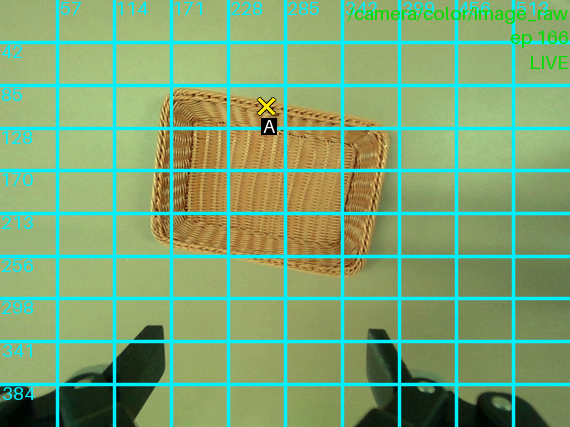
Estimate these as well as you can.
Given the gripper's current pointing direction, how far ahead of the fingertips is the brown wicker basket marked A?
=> around 36.6 centimetres
